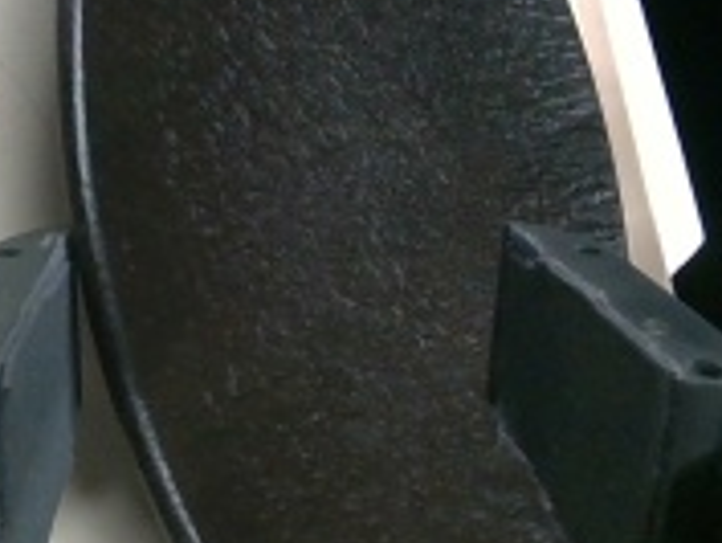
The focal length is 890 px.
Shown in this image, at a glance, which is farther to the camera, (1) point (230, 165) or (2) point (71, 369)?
(1) point (230, 165)

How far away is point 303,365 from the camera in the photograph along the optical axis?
0.480ft

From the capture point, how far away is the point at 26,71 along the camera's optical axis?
0.395ft

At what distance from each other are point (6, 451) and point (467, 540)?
124 mm

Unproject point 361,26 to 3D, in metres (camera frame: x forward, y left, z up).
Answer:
(0.183, 0.000, 0.050)

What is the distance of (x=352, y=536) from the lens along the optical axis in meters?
0.147

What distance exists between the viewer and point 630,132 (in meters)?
0.353

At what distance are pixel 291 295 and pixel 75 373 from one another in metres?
0.058

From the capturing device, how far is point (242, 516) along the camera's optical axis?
0.121 metres

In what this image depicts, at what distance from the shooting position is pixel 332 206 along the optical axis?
0.164m

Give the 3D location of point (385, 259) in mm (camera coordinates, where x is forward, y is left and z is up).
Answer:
(177, -4, 3)

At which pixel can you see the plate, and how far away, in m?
(312, 149), 0.160 m

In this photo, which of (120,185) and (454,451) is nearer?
(120,185)

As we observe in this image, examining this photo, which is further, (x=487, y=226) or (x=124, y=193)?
(x=487, y=226)

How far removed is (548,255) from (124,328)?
4.4 centimetres

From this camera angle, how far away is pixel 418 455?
0.172m

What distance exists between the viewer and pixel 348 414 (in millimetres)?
155

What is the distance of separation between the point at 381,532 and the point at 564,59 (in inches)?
6.10
